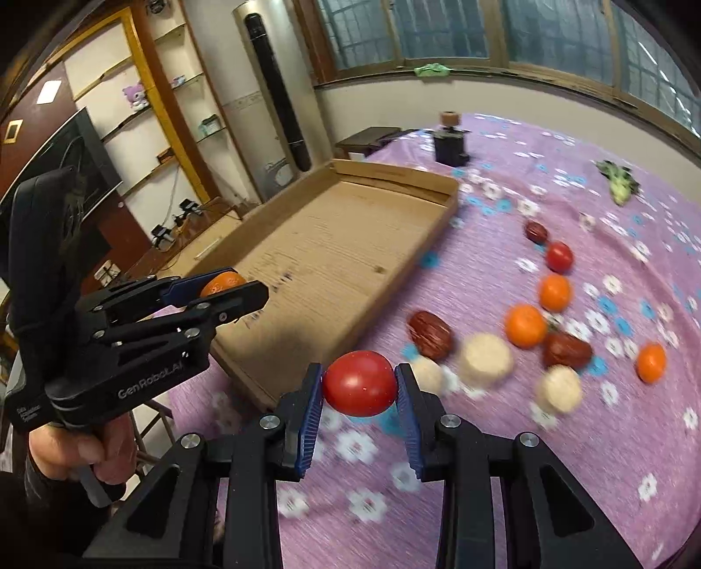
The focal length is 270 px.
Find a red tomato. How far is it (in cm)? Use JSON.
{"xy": [359, 384], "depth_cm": 10.3}
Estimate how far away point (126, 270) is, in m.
1.445
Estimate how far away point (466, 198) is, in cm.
31.4
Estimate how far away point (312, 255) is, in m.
0.288
